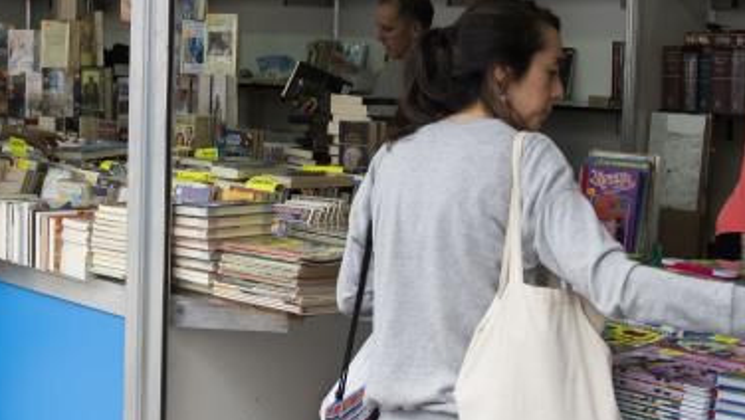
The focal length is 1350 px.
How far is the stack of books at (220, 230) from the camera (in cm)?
375.2
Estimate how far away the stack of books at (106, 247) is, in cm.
400.0
